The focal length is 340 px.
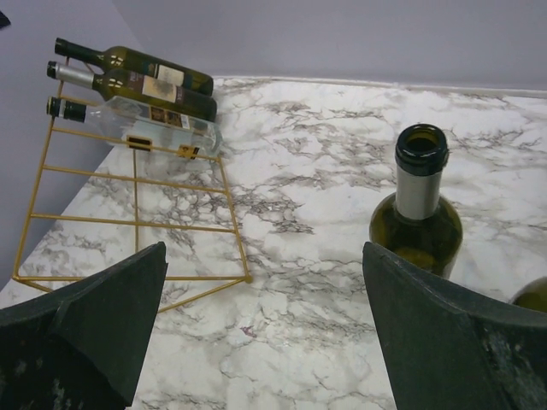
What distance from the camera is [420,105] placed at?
58.2cm

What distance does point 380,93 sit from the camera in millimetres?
625

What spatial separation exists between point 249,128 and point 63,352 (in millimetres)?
635

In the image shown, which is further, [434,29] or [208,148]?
[208,148]

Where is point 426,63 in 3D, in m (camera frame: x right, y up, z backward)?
(0.263, 0.252, -0.582)

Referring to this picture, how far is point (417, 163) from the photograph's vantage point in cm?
19.0

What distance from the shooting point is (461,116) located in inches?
21.43

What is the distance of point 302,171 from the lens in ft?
1.91

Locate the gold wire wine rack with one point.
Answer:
(136,202)

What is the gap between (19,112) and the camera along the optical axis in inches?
25.35

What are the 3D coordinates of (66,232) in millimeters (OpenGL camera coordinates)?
(-432, -52, -682)

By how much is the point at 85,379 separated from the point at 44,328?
0.081ft

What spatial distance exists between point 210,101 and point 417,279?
2.134 feet

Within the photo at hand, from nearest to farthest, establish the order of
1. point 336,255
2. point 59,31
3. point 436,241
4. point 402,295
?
point 402,295 → point 436,241 → point 336,255 → point 59,31

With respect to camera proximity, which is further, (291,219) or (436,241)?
(291,219)

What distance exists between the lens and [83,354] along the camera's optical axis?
8.7cm

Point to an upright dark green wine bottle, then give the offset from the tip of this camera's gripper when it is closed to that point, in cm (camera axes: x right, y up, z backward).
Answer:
[416,214], offset (10.5, 1.4, -8.6)

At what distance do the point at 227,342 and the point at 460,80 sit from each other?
57.6cm

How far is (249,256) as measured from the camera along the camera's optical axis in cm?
52.4
